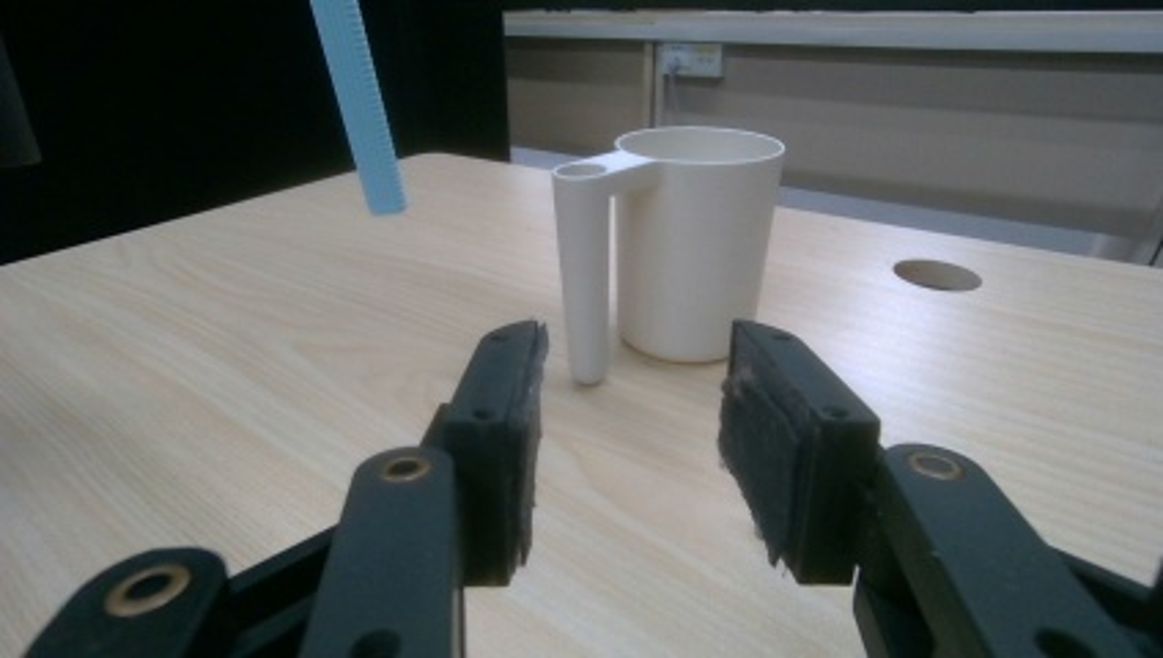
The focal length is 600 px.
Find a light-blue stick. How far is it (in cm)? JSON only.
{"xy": [377, 163], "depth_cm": 18.5}
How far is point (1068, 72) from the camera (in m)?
1.240
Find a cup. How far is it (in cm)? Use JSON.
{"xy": [689, 179], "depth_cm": 24.0}
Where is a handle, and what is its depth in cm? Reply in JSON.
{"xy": [591, 179], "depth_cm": 22.2}
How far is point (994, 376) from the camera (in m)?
0.276
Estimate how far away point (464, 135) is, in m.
1.221
